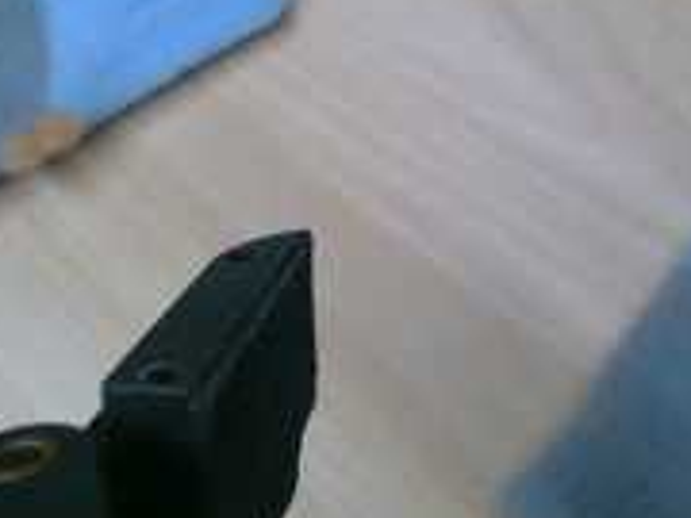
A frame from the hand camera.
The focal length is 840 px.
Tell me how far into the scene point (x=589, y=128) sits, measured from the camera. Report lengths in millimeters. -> It's 190 mm away.
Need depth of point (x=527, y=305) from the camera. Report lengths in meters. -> I'd say 0.179 m.
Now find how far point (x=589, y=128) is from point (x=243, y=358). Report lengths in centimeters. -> Best guess: 13.6 cm.
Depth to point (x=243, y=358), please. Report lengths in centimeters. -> I'd say 7.7 cm.
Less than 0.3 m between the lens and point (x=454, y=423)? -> yep
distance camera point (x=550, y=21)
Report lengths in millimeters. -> 201 mm or so.
